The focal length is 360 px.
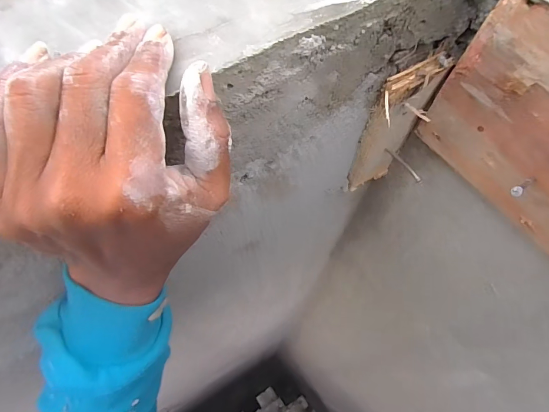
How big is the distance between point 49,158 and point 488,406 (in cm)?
69.7

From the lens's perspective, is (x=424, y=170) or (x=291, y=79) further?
(x=424, y=170)

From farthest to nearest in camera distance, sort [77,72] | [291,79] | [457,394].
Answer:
[457,394]
[291,79]
[77,72]

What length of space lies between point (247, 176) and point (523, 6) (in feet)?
0.667

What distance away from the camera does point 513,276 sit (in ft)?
1.159

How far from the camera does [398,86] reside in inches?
10.49

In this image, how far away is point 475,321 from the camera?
46.1cm

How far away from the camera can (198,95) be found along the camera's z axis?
0.501 feet

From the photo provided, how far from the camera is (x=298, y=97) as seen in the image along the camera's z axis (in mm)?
223

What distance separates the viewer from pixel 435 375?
0.674 m

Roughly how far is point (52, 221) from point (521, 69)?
0.277 m

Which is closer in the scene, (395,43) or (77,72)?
(77,72)

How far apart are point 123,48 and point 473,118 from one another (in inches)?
10.09

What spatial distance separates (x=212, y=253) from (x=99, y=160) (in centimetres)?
23.9

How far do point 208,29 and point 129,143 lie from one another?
0.087 metres

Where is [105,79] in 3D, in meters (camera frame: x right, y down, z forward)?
(-0.069, -0.051, 0.144)

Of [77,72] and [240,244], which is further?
[240,244]

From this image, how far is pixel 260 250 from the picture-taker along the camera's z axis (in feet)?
1.439

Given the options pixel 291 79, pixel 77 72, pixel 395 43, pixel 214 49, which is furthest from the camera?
pixel 395 43

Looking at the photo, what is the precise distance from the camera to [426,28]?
0.790ft

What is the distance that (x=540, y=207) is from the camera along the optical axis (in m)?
0.275

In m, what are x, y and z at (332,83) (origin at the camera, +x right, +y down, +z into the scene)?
(0.038, -0.080, 0.231)

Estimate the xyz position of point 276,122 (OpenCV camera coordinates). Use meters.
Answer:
(0.001, -0.055, 0.233)
